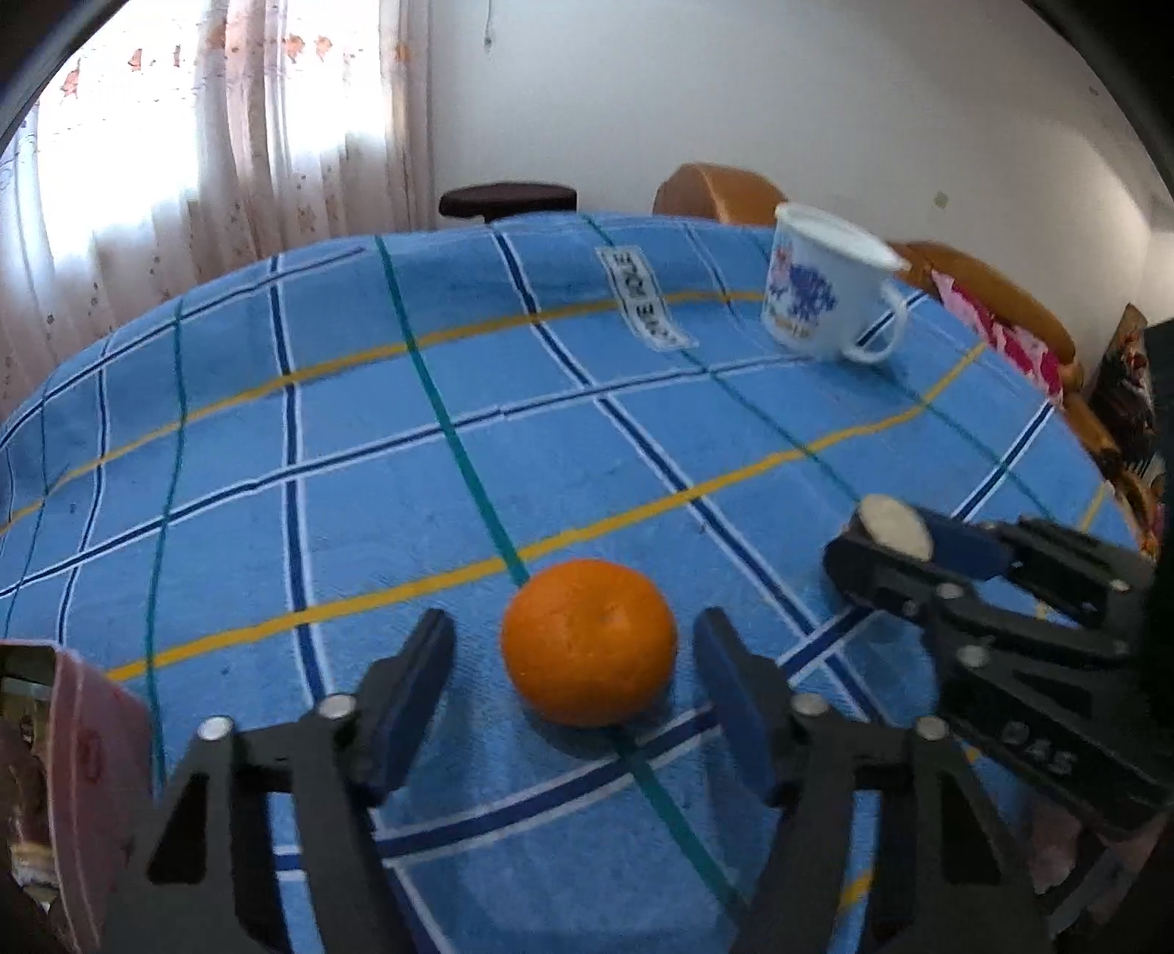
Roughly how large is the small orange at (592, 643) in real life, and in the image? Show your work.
Physical span ≈ 4.6 cm
Edge pixels: (500, 643), (676, 643)
Span in the image = 676 − 500 = 176 px
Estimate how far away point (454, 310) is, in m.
0.250
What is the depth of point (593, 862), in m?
0.091
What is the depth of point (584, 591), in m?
0.111
